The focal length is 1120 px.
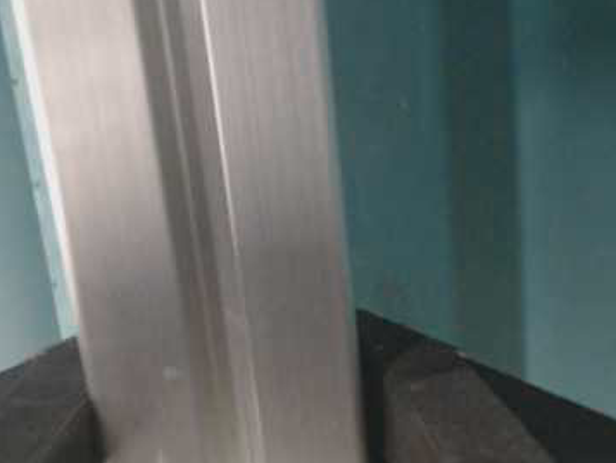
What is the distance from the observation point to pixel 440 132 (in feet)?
0.643

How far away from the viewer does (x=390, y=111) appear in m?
0.195

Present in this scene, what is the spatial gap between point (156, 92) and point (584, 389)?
0.135m

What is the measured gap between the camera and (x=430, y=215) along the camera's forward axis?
20.1cm

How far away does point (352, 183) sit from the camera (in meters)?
0.199

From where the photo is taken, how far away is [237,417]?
120mm

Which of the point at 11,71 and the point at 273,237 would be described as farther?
the point at 11,71

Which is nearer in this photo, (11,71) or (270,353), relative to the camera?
(270,353)

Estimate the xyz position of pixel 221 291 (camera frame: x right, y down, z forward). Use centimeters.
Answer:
(-0.9, 0.6, 11.5)

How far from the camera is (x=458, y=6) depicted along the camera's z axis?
189 millimetres

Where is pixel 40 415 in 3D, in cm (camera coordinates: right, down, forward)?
(-2.5, 1.7, 10.2)

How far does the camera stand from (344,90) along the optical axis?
193mm

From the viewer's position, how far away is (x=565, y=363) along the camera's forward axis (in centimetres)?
21.3

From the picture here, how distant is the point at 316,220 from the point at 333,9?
85 mm

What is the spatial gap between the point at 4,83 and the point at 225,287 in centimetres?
9.3
